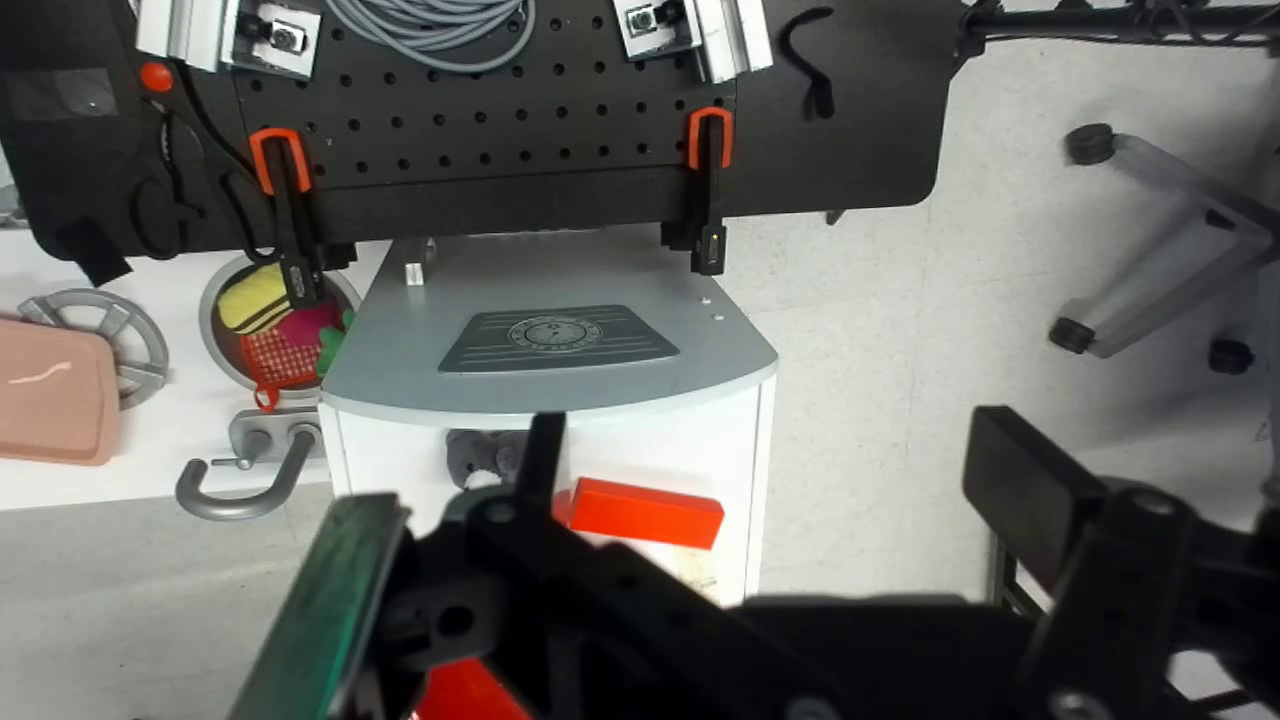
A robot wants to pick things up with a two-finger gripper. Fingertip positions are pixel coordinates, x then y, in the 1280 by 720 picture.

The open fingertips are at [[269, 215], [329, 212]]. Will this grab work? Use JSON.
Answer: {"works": true}

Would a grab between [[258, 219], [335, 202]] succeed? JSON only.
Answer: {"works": true}

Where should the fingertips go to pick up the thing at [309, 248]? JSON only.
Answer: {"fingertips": [[269, 215], [329, 212]]}

